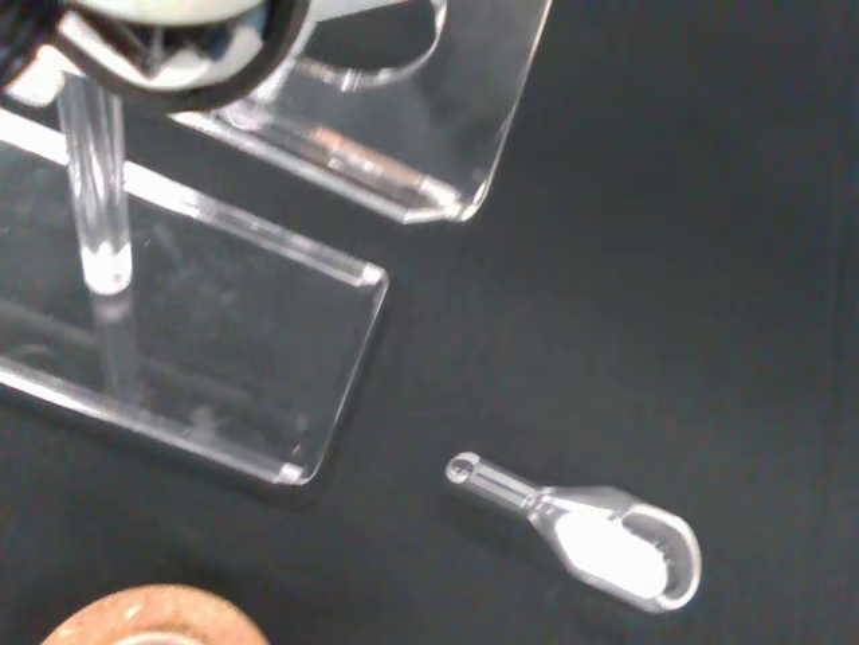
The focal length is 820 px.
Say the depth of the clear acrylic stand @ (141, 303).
~12.4 inches

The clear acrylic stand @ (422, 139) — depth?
~6.3 inches

